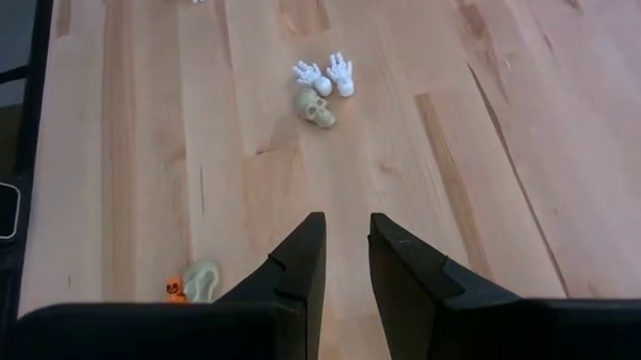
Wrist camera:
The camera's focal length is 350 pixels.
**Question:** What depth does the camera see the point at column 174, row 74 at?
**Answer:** 296 millimeters

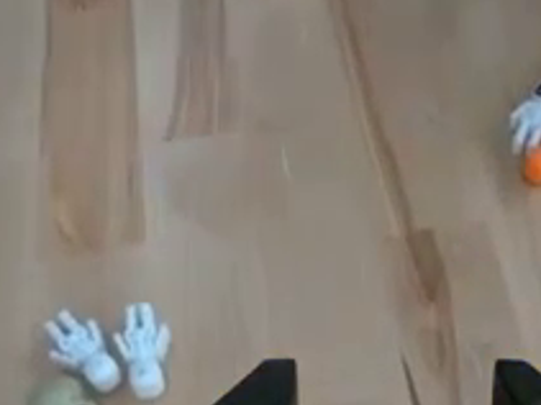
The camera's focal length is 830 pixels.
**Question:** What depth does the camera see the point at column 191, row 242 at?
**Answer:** 328 millimeters

